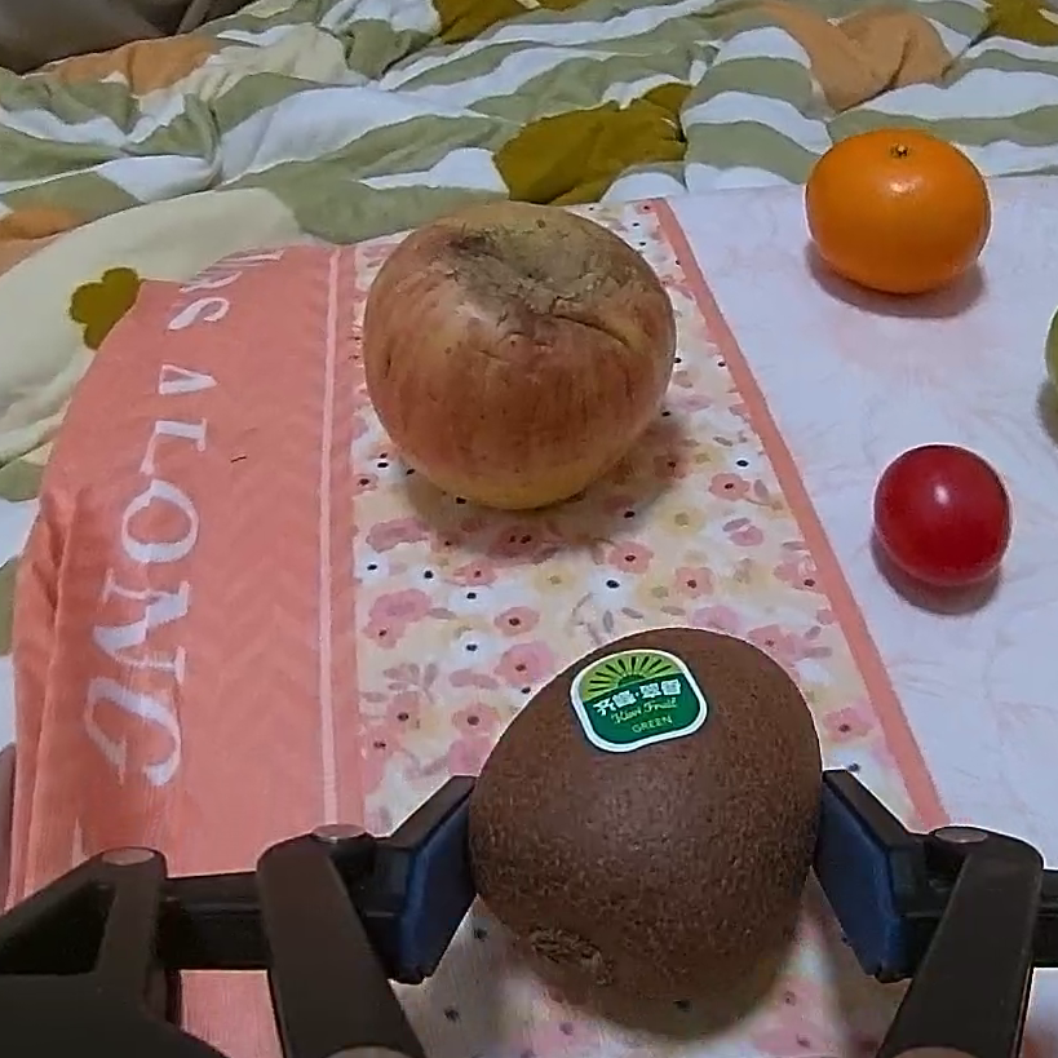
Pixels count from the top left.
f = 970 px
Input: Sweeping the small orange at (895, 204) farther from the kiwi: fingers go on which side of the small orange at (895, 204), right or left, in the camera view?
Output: left
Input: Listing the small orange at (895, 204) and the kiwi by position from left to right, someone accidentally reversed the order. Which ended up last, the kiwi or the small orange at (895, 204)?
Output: the kiwi
